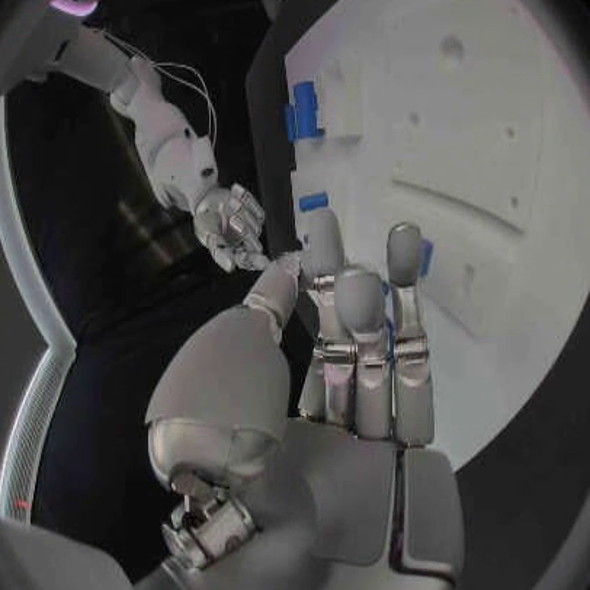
the point at (419, 124) observed depth - 4.0 in
camera range to the point at (436, 160) - 3.9 in
distance camera to the point at (411, 148) - 4.5 in
the point at (356, 198) z-depth - 7.8 in
the point at (364, 237) vs the point at (390, 176) closest - The point at (390, 176)
Euclidean the point at (390, 176)–the point at (436, 160) - 1.9 in
camera range to the point at (422, 189) - 4.8 in
point-to-point distance the point at (422, 189)–the point at (356, 198) - 3.3 in
